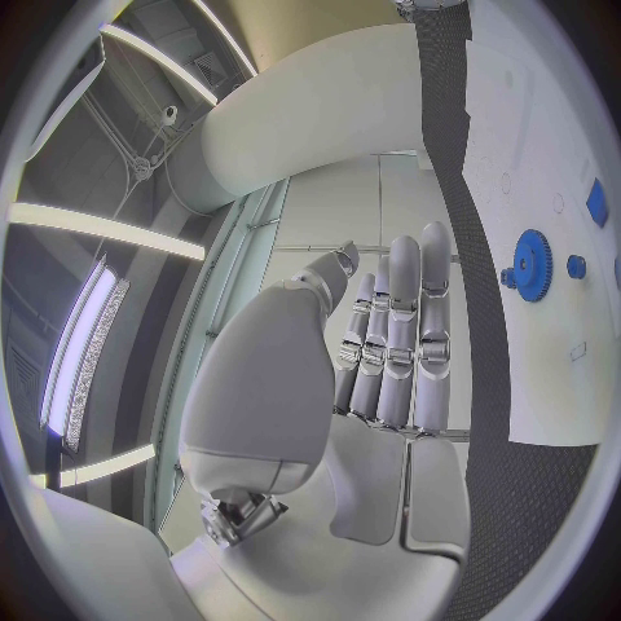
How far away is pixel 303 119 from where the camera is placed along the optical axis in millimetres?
831

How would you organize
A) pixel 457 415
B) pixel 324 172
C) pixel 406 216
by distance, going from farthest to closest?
pixel 324 172, pixel 406 216, pixel 457 415

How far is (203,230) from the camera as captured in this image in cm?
182.4

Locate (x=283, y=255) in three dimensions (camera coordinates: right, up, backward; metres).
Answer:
(-0.248, 0.385, -1.455)

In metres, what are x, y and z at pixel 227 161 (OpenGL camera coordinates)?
(-0.703, 0.988, -1.141)

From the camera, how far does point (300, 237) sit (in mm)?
1454

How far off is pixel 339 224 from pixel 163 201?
1.771 metres

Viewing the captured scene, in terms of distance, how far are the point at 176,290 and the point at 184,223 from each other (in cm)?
63.6

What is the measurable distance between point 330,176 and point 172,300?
6.774ft

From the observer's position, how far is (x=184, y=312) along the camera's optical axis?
153.7 centimetres

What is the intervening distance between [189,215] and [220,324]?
43.88 inches

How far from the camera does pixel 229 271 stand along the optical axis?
1.949m

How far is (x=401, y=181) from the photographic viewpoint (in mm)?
1299

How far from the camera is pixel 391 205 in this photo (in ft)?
4.152

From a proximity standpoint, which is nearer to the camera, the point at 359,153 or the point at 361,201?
the point at 359,153

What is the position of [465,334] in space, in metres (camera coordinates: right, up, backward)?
(0.967, -0.114, -0.876)

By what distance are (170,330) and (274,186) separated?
6.284 ft

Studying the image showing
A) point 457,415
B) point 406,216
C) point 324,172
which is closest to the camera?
point 457,415

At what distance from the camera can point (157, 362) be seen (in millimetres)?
1444

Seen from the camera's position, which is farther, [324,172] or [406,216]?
[324,172]

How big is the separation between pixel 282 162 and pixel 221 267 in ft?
3.946

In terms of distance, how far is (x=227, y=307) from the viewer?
1.808 m

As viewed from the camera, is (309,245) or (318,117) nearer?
(318,117)
